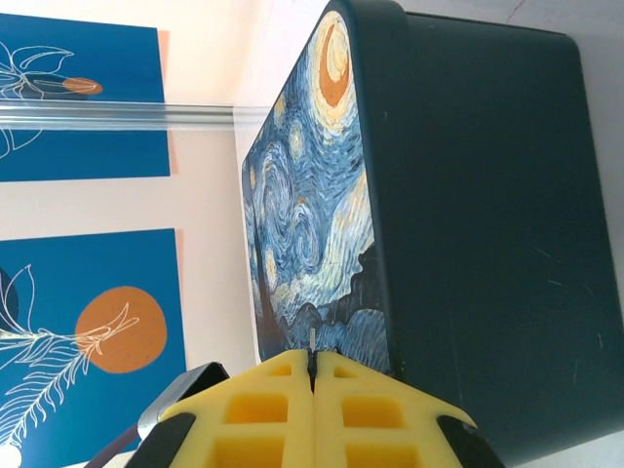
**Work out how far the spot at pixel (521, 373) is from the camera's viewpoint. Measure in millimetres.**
Approximately 106 mm.

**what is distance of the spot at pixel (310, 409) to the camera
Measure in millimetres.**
65 mm or so.

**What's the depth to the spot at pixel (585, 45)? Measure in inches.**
Roughly 4.6 in from the viewpoint.

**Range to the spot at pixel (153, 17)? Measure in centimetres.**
Roughly 51.1 cm.

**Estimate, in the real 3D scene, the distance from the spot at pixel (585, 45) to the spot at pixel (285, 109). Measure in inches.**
That's roughly 3.9 in.

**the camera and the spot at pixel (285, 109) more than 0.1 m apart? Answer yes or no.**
yes

